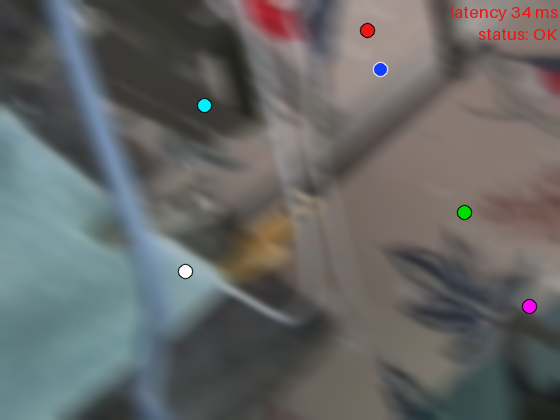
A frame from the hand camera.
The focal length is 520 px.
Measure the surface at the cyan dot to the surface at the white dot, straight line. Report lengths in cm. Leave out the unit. 23.8
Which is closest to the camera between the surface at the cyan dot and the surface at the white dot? surface at the white dot
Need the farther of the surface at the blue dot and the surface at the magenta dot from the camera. surface at the blue dot
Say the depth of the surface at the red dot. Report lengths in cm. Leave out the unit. 79.6
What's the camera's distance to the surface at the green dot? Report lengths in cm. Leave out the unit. 83.0
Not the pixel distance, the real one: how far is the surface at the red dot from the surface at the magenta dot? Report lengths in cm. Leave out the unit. 45.7
